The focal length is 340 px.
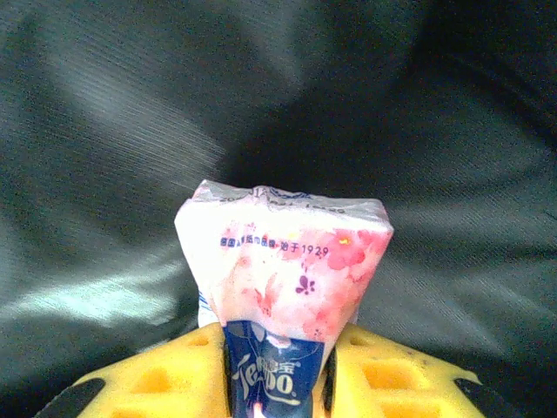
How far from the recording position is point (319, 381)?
0.081 metres

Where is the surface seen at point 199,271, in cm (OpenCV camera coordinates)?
(-1.7, 1.3, 7.5)

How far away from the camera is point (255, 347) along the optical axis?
7.5cm

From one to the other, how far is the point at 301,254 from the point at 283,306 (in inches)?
0.47

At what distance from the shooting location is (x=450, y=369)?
0.066 metres

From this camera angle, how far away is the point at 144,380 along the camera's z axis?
0.216 ft

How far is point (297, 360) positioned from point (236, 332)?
0.047 ft

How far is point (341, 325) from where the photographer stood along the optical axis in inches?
2.91

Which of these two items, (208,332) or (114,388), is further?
(208,332)

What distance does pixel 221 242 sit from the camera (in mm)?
72

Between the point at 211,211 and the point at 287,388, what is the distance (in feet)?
0.140

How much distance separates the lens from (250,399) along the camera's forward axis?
0.254 feet

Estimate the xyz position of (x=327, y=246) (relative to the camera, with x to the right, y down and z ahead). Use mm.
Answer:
(10, 7, 69)

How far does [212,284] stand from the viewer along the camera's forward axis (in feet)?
0.245

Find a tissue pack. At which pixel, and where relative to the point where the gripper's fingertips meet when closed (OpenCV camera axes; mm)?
(283, 261), offset (0, -25, -23)
